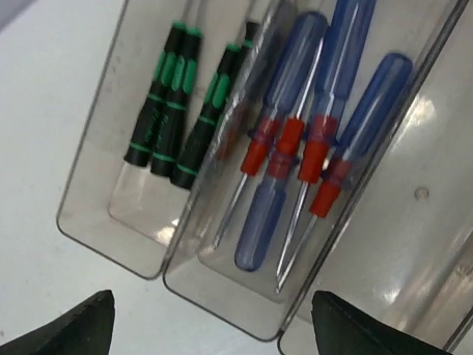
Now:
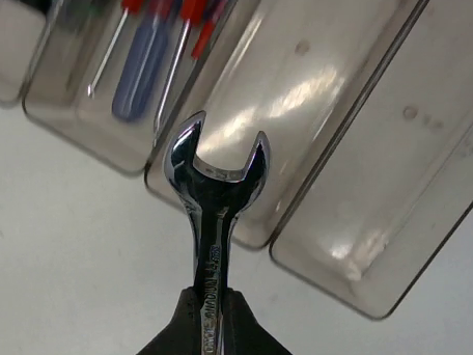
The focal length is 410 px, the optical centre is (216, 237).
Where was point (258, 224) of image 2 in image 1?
out of view
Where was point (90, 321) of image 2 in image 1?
out of view
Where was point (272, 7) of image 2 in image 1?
[388, 158]
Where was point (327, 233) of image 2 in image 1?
out of view
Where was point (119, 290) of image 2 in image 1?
out of view
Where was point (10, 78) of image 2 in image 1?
[142, 231]
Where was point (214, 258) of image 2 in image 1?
moved
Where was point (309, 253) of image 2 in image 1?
out of view
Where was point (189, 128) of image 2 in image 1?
moved
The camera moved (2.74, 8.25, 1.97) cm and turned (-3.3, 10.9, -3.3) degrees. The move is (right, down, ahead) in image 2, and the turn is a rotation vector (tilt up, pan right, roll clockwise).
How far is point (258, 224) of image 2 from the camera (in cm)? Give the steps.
Same point in image 1: out of view, so can't triangulate
Estimated depth ≈ 28.4 cm
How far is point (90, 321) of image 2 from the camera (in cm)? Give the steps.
Same point in image 1: out of view, so can't triangulate
Estimated depth ≈ 31.5 cm
